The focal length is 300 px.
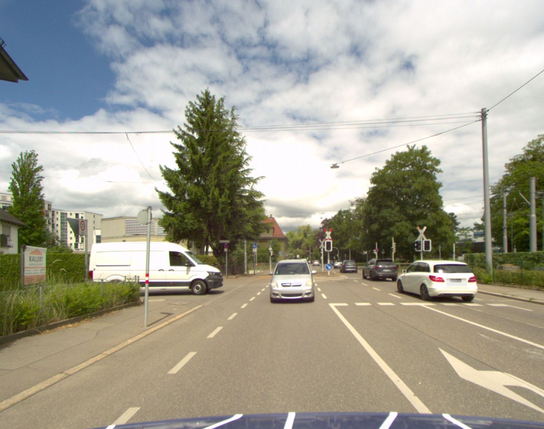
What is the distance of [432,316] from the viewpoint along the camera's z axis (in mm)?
8079

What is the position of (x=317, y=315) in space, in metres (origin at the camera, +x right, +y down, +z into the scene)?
(1.36, 3.02, 8.53)

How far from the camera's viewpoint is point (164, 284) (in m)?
13.8

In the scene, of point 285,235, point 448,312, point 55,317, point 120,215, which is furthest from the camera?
point 285,235

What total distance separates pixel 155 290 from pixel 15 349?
27.3ft

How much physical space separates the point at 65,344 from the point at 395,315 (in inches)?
318

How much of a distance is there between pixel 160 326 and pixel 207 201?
1684cm

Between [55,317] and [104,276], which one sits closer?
[55,317]

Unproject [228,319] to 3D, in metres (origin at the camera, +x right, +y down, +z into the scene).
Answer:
(-1.28, 3.09, 8.58)

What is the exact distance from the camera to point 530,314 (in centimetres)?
834

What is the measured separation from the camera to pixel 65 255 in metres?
21.8

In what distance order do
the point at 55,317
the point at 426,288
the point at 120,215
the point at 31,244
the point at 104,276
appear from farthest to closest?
1. the point at 120,215
2. the point at 31,244
3. the point at 104,276
4. the point at 426,288
5. the point at 55,317

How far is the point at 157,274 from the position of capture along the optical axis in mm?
13910

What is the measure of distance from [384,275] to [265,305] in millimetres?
11474

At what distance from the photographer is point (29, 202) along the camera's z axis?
4830 cm

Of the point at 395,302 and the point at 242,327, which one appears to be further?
the point at 395,302

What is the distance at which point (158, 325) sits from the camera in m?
7.75

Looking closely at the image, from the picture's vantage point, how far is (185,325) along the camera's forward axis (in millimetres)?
8026

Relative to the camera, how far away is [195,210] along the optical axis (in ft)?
83.1

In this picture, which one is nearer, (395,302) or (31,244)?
(395,302)

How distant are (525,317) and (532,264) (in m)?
16.4

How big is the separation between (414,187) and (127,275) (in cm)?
4007

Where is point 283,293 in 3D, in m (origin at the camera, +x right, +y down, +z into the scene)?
(0.41, 2.82, 10.36)
